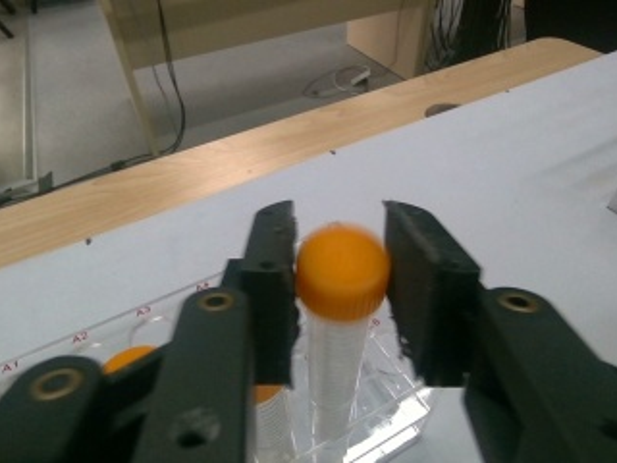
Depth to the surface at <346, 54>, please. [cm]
~214.1 cm.

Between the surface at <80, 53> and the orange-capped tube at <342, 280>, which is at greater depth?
The surface at <80, 53>.

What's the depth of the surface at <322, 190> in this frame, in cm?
~31.7 cm.

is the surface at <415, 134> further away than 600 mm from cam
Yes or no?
No.

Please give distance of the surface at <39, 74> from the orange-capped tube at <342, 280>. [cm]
~262.4 cm.

